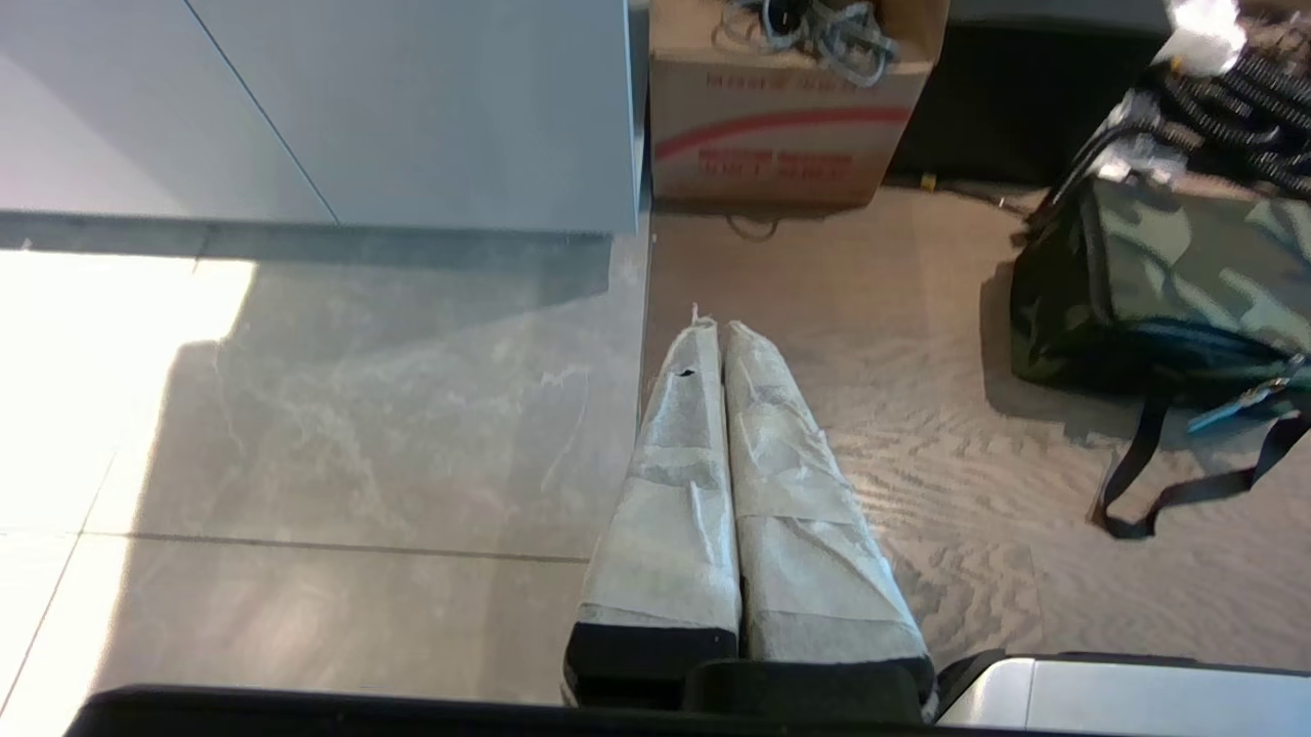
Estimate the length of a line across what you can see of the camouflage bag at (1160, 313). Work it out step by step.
True size ≈ 35.5 cm
Edges: (1160, 189), (1160, 511)
Size in pixels = 511 - 189 = 322 px
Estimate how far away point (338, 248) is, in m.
0.892
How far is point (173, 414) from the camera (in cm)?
79.3
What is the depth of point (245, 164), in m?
0.684
